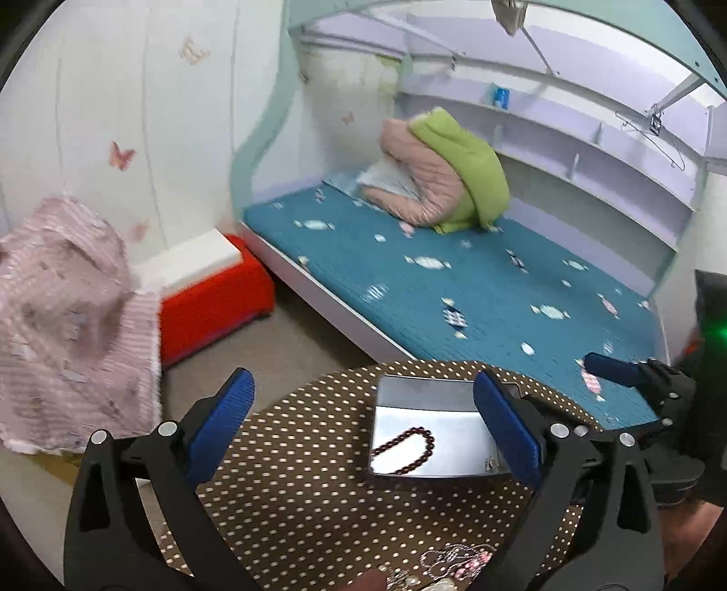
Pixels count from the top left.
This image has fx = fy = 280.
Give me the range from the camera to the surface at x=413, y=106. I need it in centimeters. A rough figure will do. 150 cm
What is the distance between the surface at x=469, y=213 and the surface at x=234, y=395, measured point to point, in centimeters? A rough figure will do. 127 cm
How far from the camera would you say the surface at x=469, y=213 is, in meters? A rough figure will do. 1.17 m
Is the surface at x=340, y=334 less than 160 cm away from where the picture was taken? yep
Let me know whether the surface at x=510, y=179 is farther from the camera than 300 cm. nope
